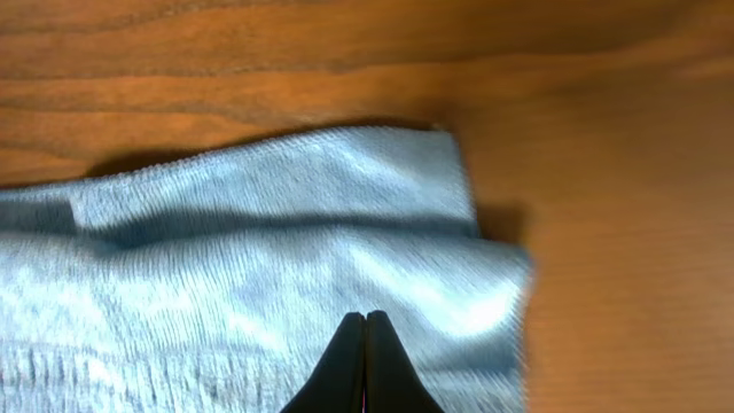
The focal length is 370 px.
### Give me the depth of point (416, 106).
About 14.4 cm.

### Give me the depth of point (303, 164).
About 14.8 cm.

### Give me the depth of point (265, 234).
About 14.7 cm.

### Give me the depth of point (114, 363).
About 16.9 cm.

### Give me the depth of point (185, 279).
About 14.7 cm.

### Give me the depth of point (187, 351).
About 16.4 cm.

